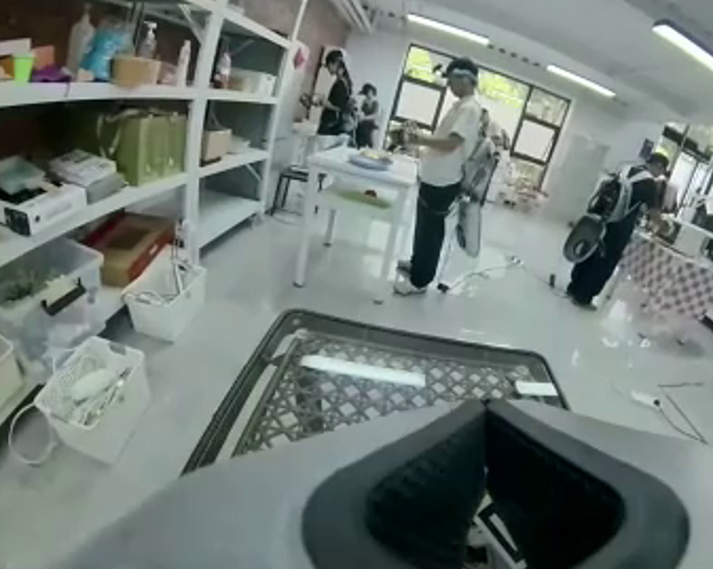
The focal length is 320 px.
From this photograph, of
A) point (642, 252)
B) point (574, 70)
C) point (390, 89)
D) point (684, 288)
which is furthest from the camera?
point (390, 89)

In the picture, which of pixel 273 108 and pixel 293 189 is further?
pixel 293 189

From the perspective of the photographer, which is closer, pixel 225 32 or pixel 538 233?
pixel 225 32

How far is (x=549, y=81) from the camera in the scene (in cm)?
358.6

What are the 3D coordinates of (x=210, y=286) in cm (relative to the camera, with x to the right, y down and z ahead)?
(-83.2, 2.3, 190.1)

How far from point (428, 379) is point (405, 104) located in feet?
16.554

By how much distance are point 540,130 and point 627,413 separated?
427.4 centimetres

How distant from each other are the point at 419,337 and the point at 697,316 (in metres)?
2.908

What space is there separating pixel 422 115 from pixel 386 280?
380.9 centimetres

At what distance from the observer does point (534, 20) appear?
271.3 cm

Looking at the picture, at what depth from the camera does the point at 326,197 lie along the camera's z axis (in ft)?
5.919

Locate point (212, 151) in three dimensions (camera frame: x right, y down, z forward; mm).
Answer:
(-846, -710, 1775)

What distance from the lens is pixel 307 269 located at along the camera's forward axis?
224.6 cm

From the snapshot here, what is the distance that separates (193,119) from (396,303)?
1.518m

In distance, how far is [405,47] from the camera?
4312 mm

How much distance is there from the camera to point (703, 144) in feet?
9.118

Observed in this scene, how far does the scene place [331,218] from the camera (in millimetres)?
2528

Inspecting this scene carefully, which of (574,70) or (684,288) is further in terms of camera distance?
(574,70)

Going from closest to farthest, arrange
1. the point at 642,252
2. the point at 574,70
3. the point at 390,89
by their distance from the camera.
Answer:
the point at 642,252
the point at 574,70
the point at 390,89

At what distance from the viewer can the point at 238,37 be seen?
7.022 feet

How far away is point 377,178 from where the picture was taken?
1.640 m

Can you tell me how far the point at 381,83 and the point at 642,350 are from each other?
512.3cm

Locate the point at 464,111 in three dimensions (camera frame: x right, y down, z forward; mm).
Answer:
(549, -976, 1553)
